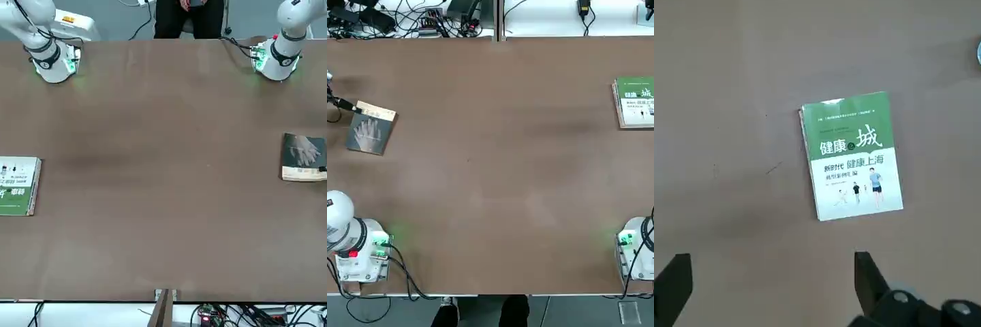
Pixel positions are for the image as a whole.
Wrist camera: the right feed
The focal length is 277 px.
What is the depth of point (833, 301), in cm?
62.0
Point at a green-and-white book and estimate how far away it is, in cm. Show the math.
Pixel: (850, 154)
Edge pixels: (842, 98), (860, 215)
Size in the image = √((860 − 842)² + (215 − 98)²) = 118 px
Actual size ≈ 24.0 cm
Depth = focal length × actual size ÷ size in the image = 277 × 24.0 ÷ 118 = 56.3 cm
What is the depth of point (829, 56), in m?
0.59
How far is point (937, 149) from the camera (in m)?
0.60
